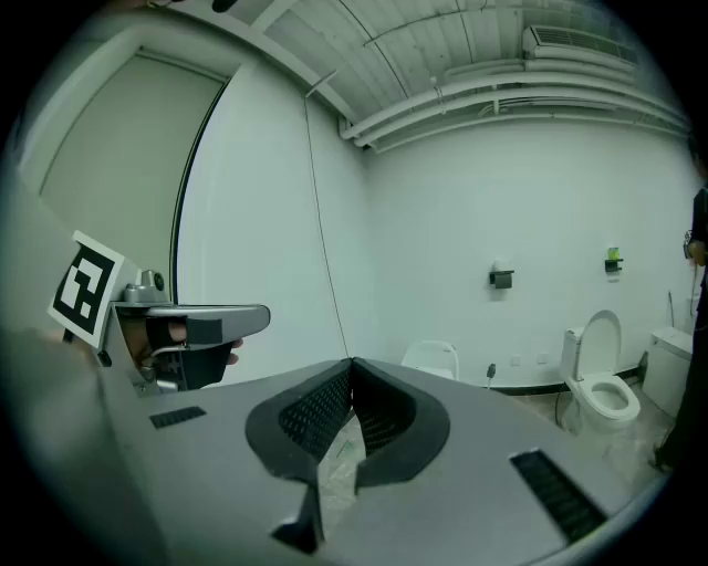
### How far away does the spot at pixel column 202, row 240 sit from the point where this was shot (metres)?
0.52

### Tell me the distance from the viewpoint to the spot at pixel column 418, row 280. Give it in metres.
1.49

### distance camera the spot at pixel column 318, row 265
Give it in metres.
1.04

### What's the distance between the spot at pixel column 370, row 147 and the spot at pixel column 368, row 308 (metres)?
1.85

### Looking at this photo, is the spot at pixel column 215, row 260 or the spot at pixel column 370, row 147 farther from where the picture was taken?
spot at pixel column 370, row 147

